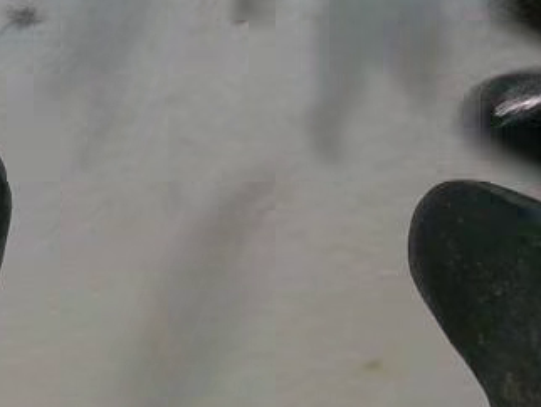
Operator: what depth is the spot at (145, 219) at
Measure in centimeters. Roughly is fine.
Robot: 24 cm
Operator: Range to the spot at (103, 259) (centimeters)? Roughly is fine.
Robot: 25 cm
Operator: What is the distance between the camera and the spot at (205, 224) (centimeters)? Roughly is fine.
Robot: 25 cm
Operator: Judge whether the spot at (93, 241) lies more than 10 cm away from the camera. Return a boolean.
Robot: true
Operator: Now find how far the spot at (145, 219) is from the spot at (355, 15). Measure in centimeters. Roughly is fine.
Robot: 10 cm
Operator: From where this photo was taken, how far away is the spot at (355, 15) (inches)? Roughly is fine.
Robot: 8 in
